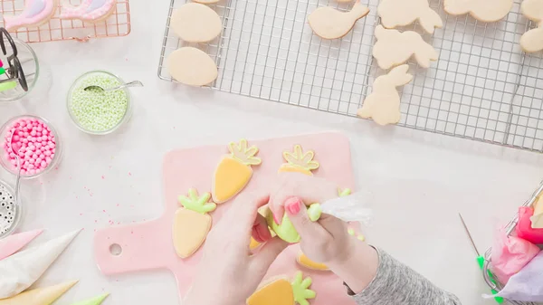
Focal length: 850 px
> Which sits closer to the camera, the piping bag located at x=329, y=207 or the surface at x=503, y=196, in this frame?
the piping bag located at x=329, y=207
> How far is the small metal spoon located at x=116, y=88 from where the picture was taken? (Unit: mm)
around 1082mm
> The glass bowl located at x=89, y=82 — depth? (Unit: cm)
around 109.6cm
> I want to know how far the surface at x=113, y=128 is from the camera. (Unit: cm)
around 109.5cm
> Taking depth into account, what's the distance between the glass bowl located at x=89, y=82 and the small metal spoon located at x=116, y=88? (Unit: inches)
around 1.6in
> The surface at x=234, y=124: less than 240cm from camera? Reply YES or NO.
YES
